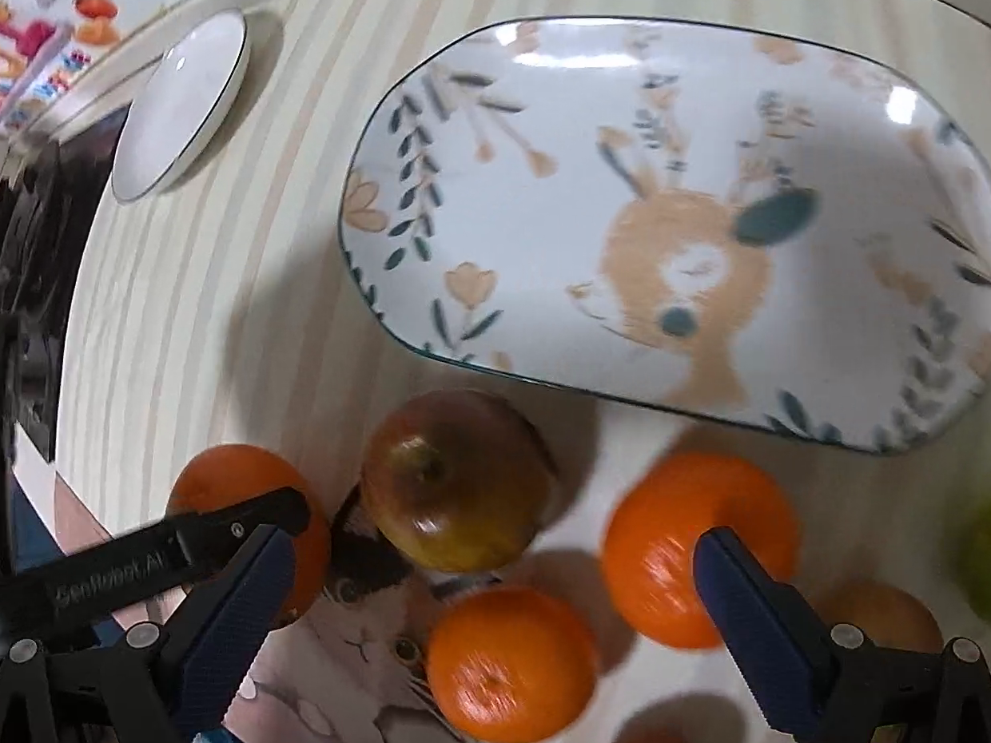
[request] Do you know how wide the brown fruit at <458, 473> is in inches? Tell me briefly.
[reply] Approximately 2.4 in.
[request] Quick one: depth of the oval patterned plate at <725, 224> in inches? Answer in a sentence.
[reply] It's 6.4 in away.
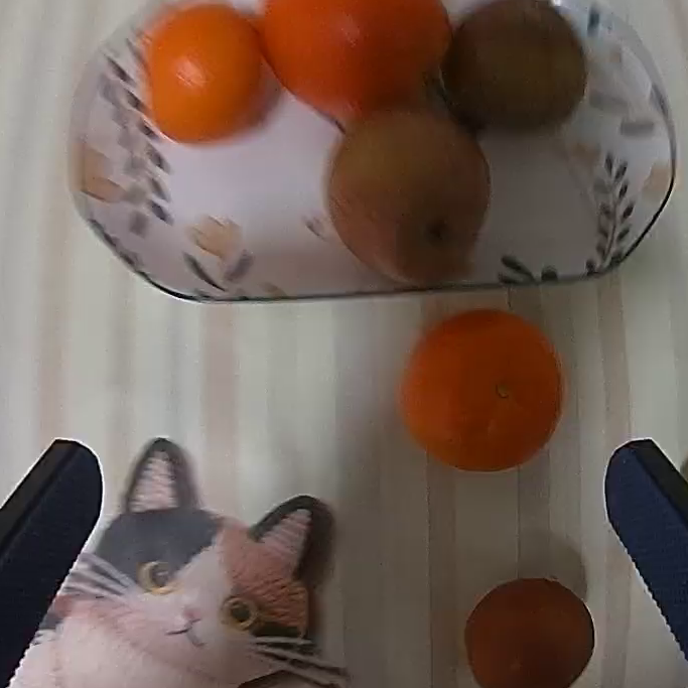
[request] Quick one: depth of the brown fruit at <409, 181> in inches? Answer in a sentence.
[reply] It's 8.1 in away.
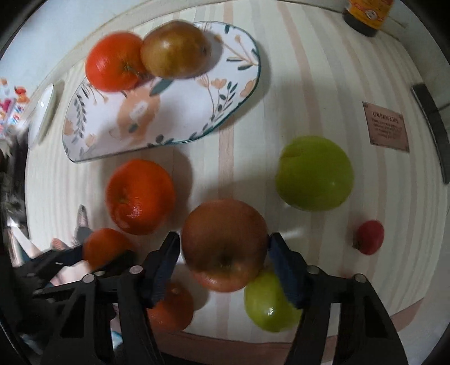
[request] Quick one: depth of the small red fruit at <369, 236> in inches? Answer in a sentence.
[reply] It's 4.2 in away.
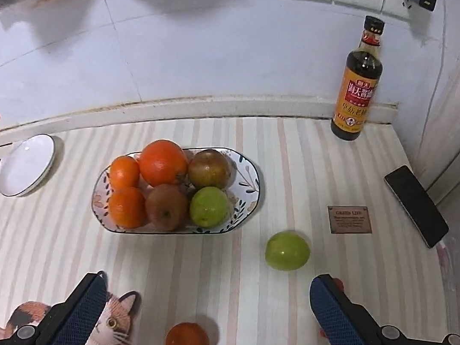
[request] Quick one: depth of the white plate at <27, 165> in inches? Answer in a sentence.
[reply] It's 20.5 in away.
